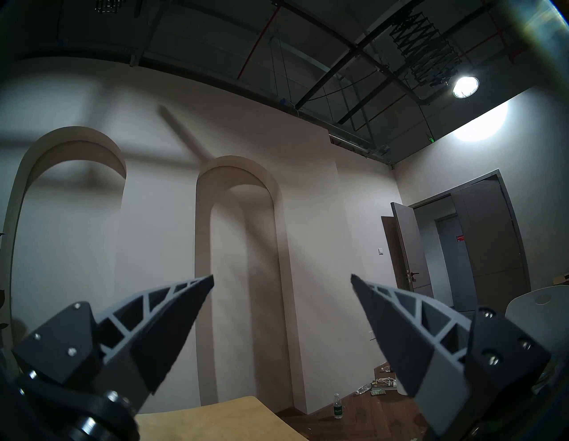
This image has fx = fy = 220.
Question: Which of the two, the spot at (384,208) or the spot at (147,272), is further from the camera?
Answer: The spot at (384,208).

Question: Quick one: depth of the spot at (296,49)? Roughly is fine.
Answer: 3.5 metres.

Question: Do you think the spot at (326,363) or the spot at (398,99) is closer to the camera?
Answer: The spot at (326,363).

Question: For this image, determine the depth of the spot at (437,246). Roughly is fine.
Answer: 4.8 metres.

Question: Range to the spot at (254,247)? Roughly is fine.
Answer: 2.0 metres.

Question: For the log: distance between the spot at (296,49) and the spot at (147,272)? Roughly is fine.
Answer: 4.2 metres.

